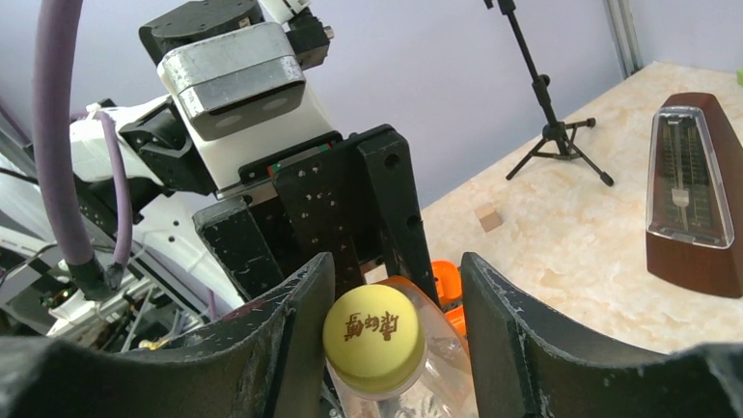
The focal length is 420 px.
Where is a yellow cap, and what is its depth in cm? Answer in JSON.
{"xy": [373, 331], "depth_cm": 11.4}
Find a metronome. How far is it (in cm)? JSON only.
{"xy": [708, 230], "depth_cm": 39.8}
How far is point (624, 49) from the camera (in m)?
0.845
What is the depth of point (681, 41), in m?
0.739
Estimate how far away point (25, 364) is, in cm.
3.2
